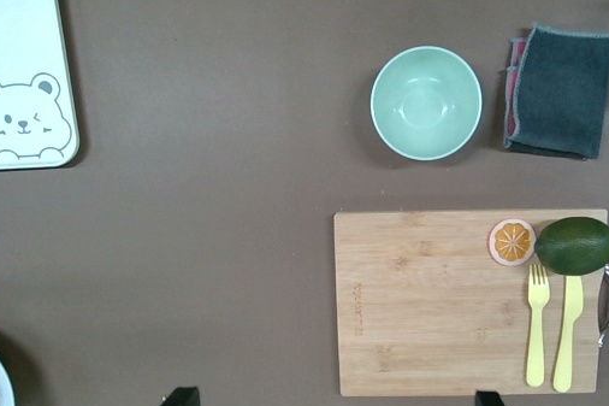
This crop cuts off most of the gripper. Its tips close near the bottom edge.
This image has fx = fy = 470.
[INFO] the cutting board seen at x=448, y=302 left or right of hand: Right.
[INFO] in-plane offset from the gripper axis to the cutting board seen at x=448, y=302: Right by 11 cm and down by 8 cm.
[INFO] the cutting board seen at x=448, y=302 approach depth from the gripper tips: 41 cm.
